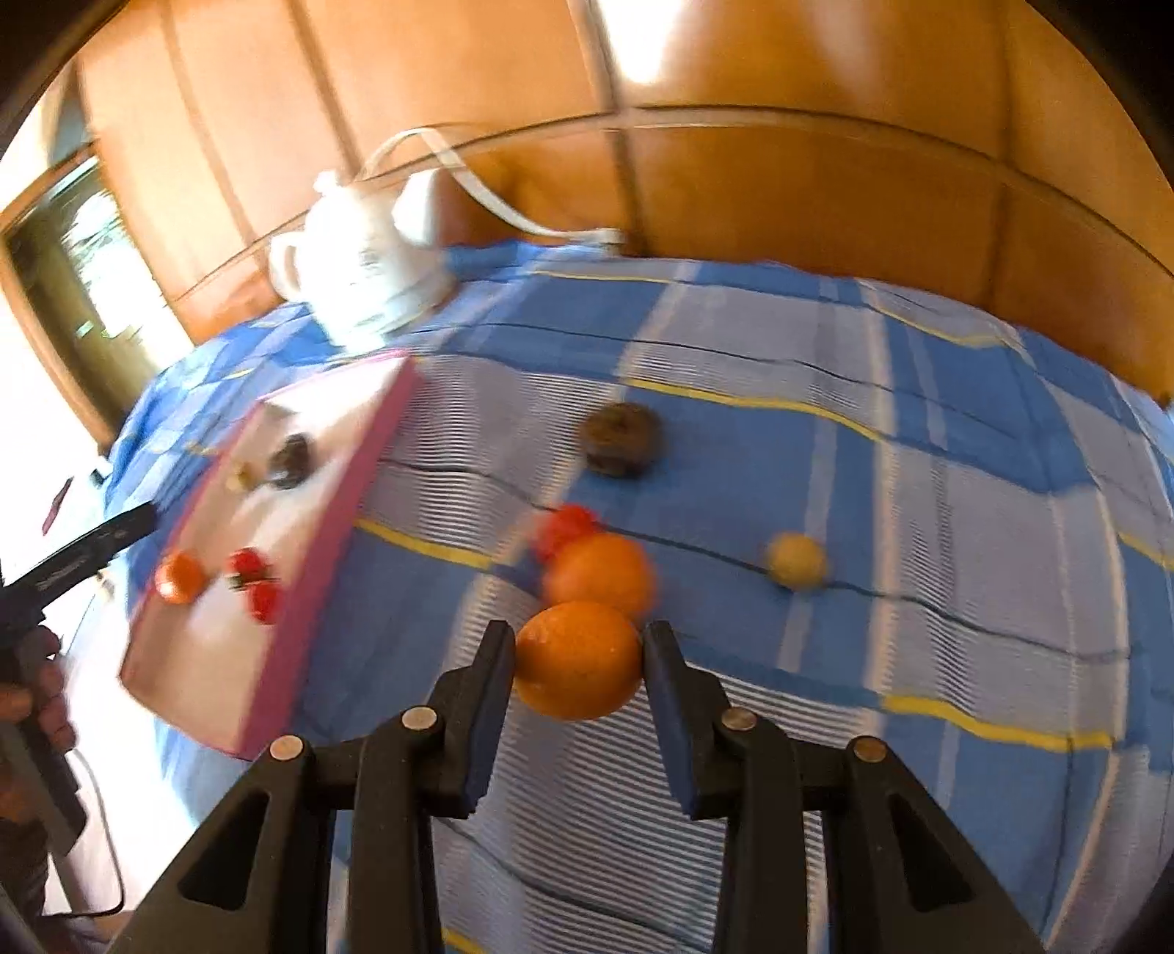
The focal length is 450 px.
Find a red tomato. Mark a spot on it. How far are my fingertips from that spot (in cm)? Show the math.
Where the fingertips would meet: at (582, 636), depth ≈ 12.9 cm
Red tomato: at (572, 521), depth ≈ 19.9 cm
Ahead = object depth − fingertip depth = 19.9 − 12.9 = 7.0 cm
Right of the fingertips ≈ -0.4 cm
Down from the fingertips ≈ -3.2 cm
Total distance = √(ahead² + right² + down²) = √(7.0² + (-0.4)² + (-3.2)²) = 7.7 cm
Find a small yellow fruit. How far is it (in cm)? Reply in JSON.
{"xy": [797, 561], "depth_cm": 17.0}
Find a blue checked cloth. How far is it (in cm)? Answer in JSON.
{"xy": [943, 468], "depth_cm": 19.5}
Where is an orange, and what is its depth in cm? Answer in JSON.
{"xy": [577, 667], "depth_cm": 11.2}
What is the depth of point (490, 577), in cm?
19.7
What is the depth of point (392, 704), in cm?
17.7
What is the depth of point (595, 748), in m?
0.153
